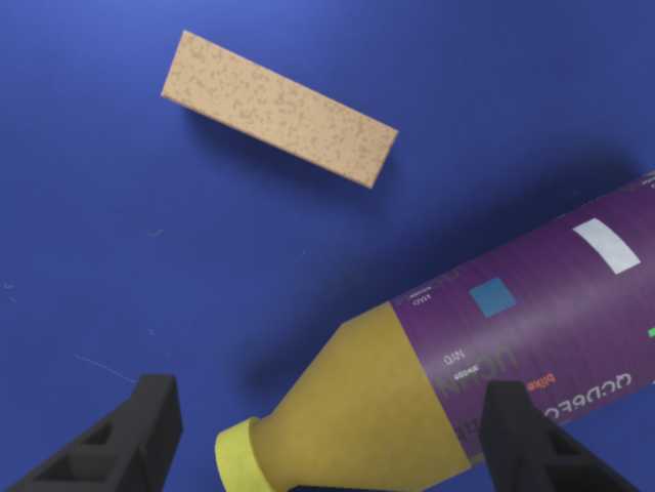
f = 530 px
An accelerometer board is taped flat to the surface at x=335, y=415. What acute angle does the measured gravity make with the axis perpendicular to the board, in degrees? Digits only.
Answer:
48
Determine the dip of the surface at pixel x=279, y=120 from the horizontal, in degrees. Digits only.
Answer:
0
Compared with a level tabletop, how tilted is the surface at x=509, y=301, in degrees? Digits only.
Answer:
53
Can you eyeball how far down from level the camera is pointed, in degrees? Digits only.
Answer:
72
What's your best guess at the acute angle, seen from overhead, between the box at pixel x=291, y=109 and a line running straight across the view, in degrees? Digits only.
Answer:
24
